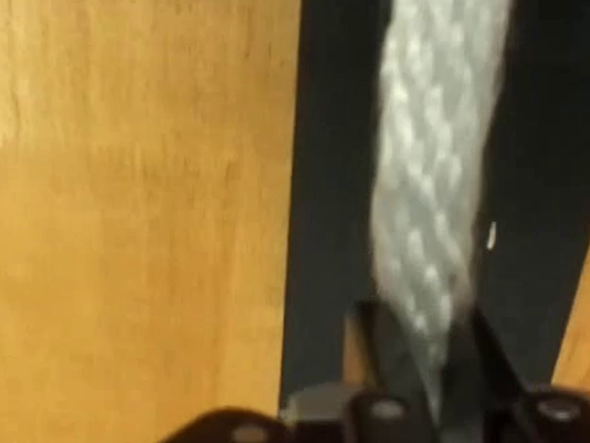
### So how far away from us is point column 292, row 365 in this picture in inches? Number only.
9.8

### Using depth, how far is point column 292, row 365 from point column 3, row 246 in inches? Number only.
4.6

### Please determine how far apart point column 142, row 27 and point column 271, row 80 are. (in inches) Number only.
1.5

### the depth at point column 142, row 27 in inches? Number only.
10.5

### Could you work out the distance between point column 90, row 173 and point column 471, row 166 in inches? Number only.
6.8

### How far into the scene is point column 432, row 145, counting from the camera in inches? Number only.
5.6

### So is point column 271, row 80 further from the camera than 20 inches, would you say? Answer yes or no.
no

